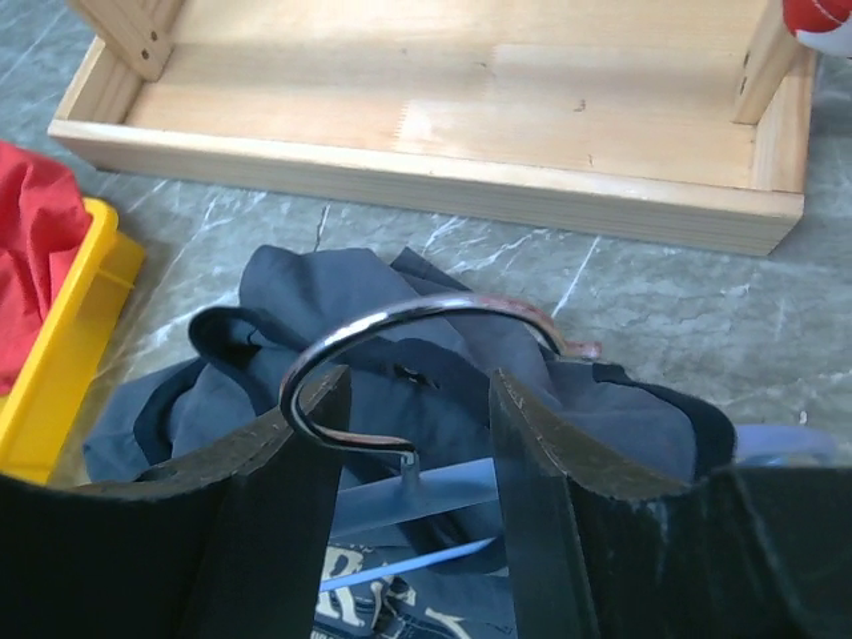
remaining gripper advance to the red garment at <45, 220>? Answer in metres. 0.22 m
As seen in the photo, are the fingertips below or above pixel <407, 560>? Above
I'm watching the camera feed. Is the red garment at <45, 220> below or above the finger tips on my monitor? Above
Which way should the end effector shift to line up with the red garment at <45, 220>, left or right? Left
